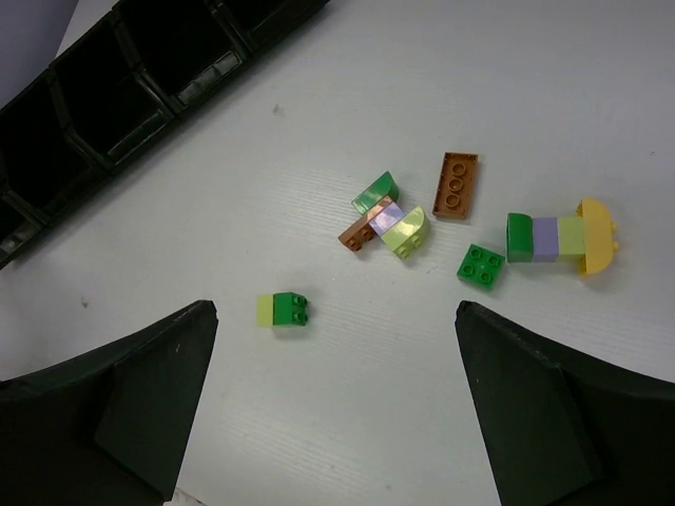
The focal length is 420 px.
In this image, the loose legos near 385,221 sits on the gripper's right.
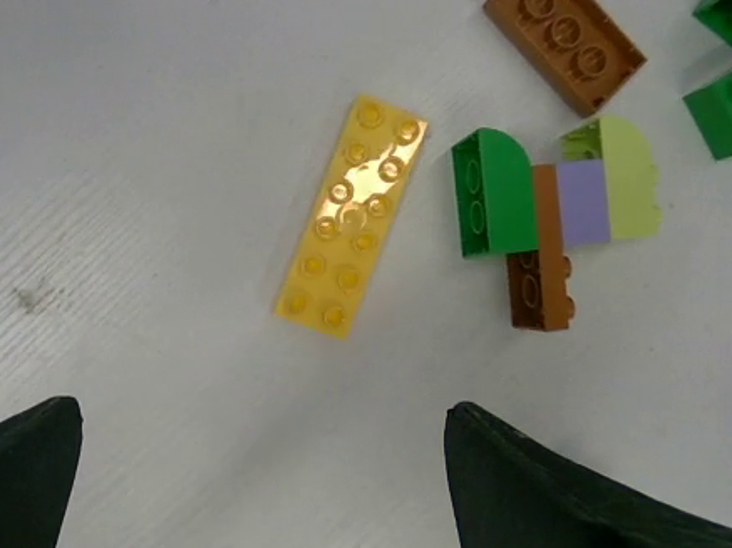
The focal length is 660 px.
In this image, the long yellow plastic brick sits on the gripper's right.
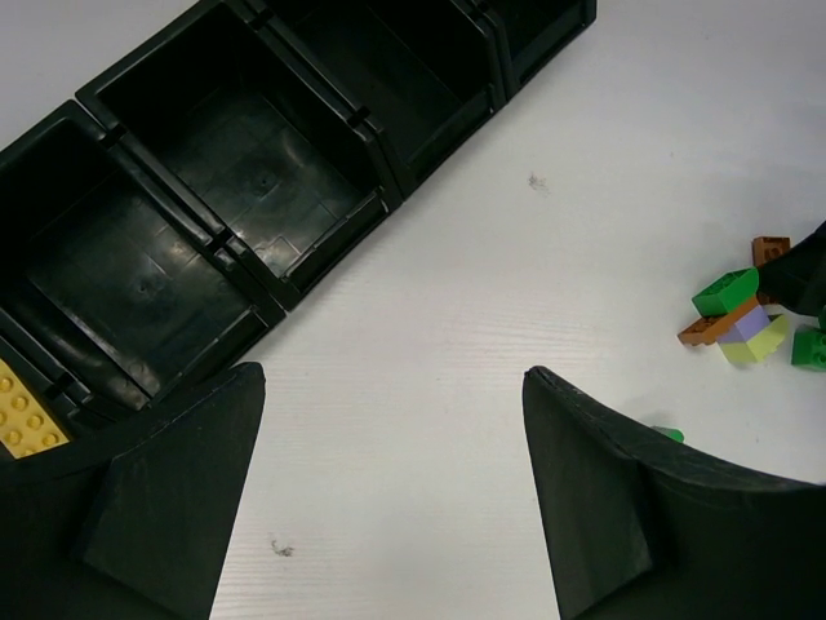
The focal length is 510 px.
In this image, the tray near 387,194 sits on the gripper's left.
